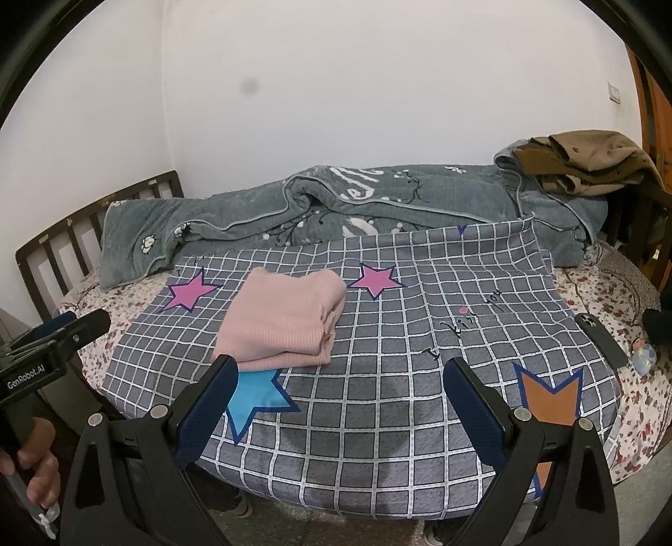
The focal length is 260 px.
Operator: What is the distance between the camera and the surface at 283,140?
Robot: Roughly 37.9 in.
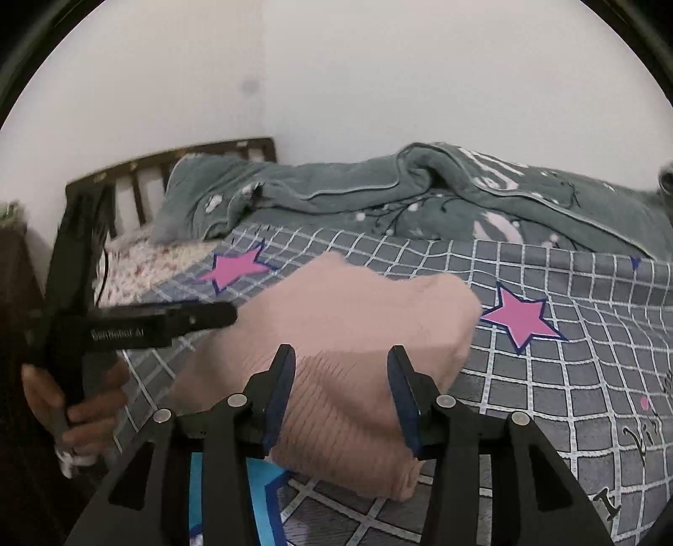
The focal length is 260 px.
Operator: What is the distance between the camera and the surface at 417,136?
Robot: Roughly 29.6 in.
